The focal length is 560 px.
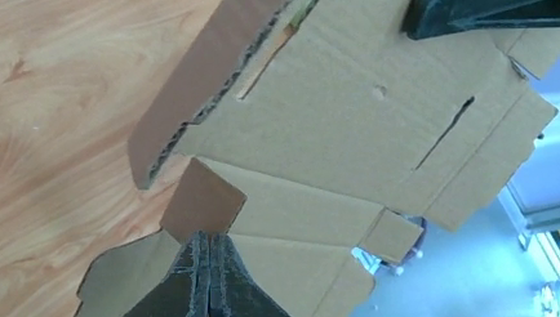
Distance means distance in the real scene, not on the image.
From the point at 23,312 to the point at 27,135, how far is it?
12.3cm

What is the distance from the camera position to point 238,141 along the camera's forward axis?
0.511 ft

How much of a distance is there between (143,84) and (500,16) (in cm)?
32.8

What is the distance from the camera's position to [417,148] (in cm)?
22.7

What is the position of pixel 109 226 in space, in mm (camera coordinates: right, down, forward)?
(-127, 50, 400)

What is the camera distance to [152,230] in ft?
1.395

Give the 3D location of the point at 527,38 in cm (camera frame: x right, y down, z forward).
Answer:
(9.4, -4.6, 22.9)

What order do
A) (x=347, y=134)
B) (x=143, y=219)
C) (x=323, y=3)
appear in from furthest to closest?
(x=143, y=219) > (x=347, y=134) > (x=323, y=3)

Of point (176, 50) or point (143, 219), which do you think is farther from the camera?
point (176, 50)

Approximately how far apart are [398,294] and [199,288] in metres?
0.535

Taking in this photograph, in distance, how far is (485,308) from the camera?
0.717 metres

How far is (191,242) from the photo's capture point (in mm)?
132

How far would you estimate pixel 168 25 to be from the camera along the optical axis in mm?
501

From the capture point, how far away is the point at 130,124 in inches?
17.32

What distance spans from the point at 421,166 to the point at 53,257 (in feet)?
0.838

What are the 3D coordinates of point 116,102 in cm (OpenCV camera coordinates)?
(-13.1, -4.5, 43.7)

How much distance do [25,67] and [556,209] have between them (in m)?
0.747

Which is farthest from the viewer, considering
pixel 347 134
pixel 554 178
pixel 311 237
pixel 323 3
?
pixel 554 178

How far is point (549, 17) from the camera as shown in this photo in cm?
20.1

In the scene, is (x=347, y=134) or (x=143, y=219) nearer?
(x=347, y=134)

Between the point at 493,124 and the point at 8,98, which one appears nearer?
the point at 493,124

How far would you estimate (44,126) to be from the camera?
388mm

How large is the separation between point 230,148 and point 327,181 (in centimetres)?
5.6
